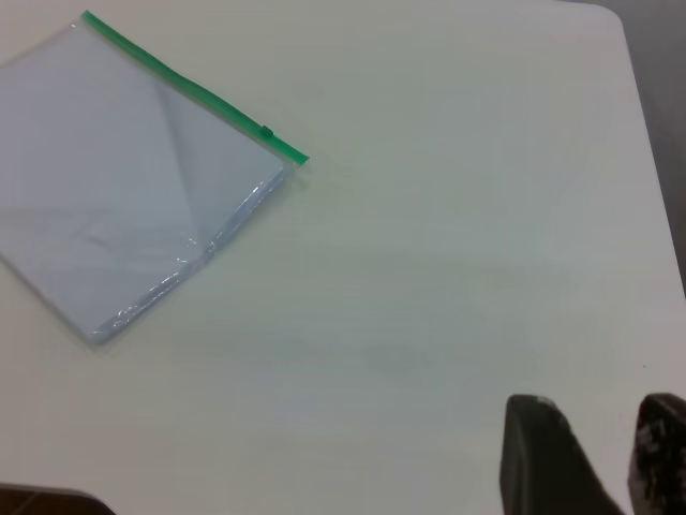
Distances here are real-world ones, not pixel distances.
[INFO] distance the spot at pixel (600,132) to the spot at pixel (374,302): 0.296 meters
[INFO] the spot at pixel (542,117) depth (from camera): 0.648 meters
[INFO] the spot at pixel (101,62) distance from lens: 0.663 meters
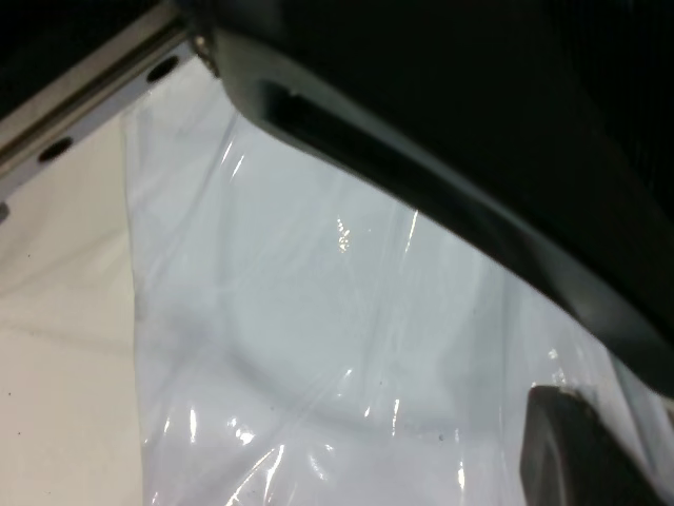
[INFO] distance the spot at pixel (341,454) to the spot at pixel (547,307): 0.083 meters
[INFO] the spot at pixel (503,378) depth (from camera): 0.192 meters
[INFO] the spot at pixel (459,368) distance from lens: 0.201 meters
